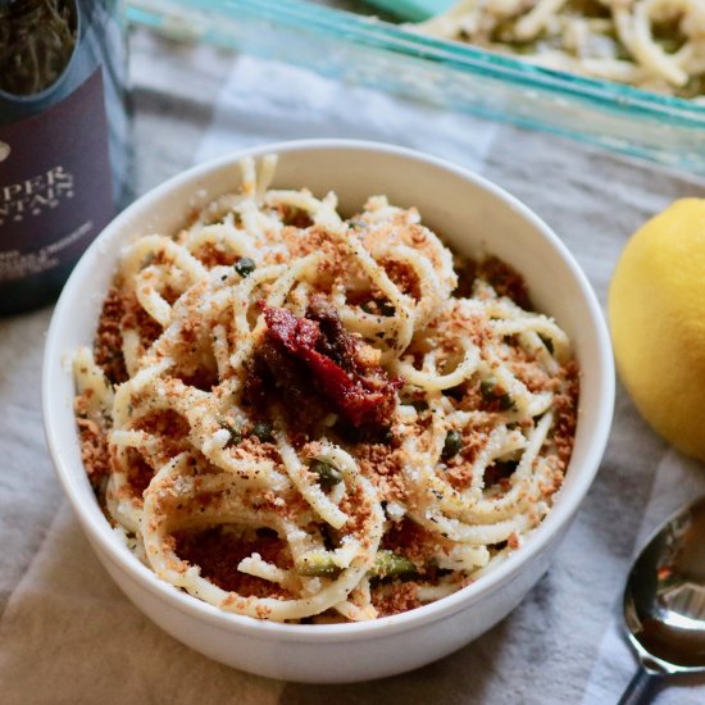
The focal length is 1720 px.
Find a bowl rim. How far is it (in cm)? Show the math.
Pixel: (387, 623)
Edges: (45, 435), (610, 404)
Span in the image = √((610 - 45)² + (435 - 404)²) = 566 px
Physical span ≈ 13.6 cm
Distance = focal length · physical span / span in the image = 1720 · 13.6 / 566 = 41.3 cm
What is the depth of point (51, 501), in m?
0.496
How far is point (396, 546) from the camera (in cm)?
43.2
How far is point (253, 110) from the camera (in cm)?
60.0
